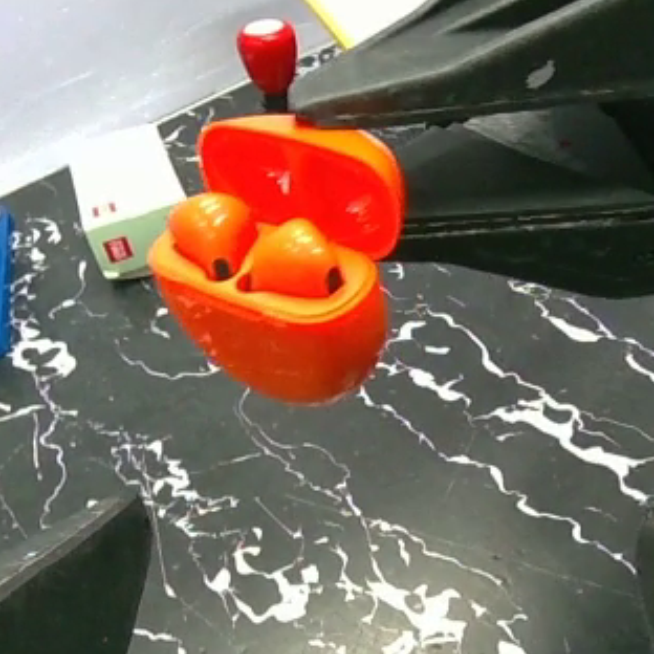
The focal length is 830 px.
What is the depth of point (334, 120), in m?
0.147
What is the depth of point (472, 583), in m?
0.296
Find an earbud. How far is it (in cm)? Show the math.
Location: (214, 231)
Edge pixels: (180, 204), (246, 255)
Apparent size = √((246 - 180)² + (255 - 204)²) = 83 px
Actual size ≈ 1.5 cm
Depth = focal length × actual size / apparent size = 830 × 1.5 / 83 = 15.0 cm
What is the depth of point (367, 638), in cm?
28.6
